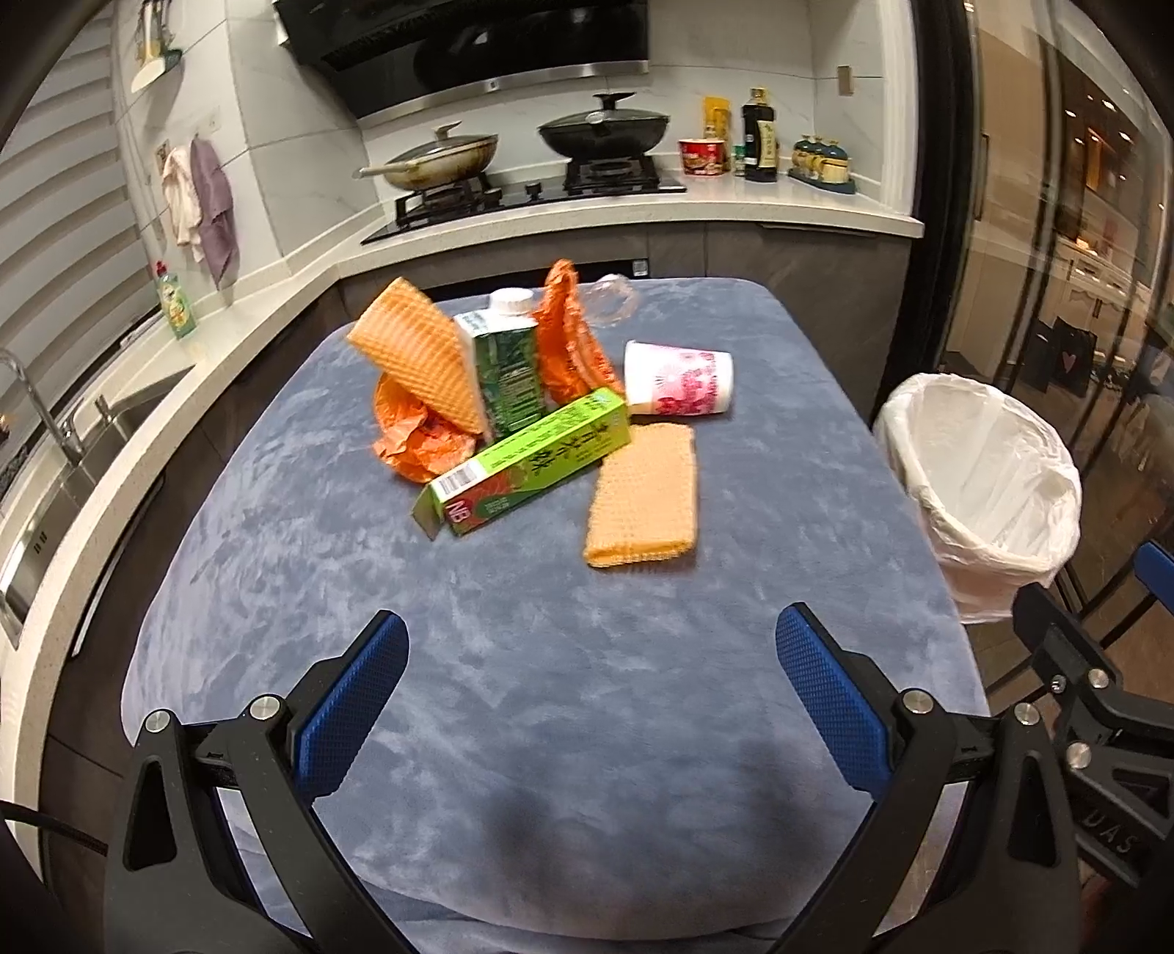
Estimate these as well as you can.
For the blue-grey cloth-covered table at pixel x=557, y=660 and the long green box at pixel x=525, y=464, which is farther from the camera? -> The long green box
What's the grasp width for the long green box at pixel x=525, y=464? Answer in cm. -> 5 centimetres
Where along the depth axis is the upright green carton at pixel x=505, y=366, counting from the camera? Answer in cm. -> 29 centimetres
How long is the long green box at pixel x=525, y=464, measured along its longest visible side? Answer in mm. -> 168 millimetres
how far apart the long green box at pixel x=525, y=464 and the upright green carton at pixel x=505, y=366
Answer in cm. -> 7 centimetres
